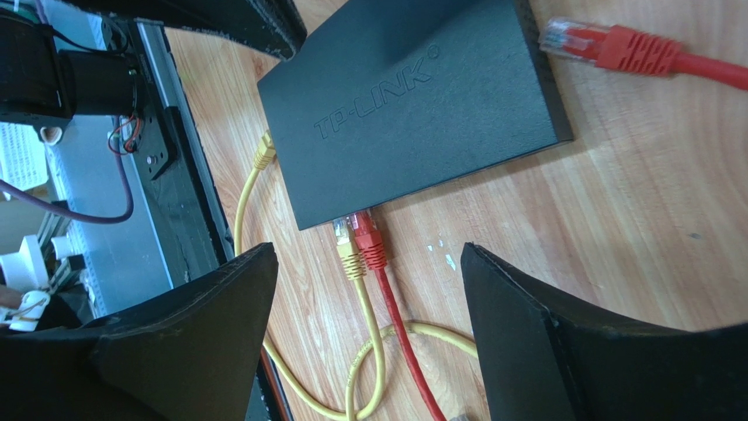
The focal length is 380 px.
**Question:** Robot self-check: advance 0.7 inches in gripper direction; still short of the yellow plug located at (346,248)?
A) No
B) Yes
**Answer:** B

**Question:** From the fingertips, how far forward (along the gripper axis) is the loose red plug located at (605,43)?
A) 8.7 inches
B) 18.4 inches
C) 1.9 inches
D) 4.1 inches
**Answer:** C

**Question:** Within 1 inch, is the end effector aimed at the yellow plug located at (346,248)?
A) Yes
B) No
**Answer:** B

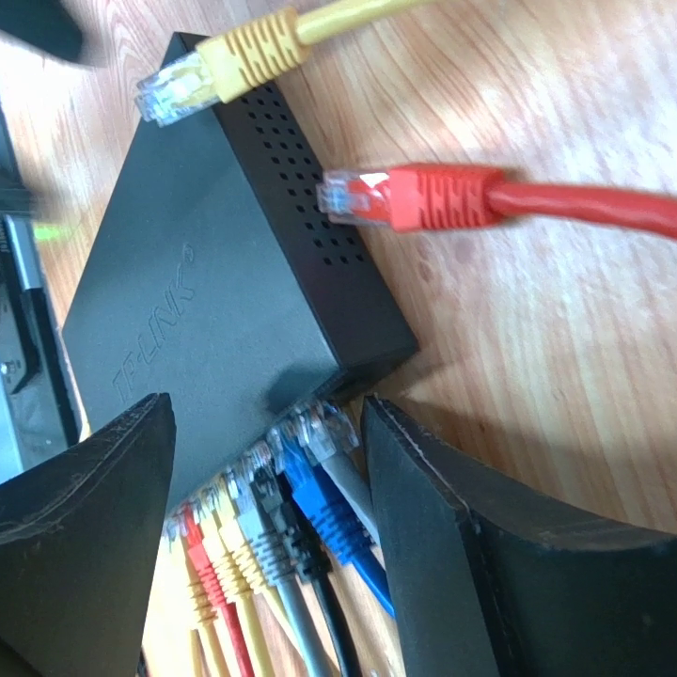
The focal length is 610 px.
**Question:** From the fingertips, how far forward (along the gripper axis) is the red plug located at (417,197) in inches?
**Answer:** 0.6 inches

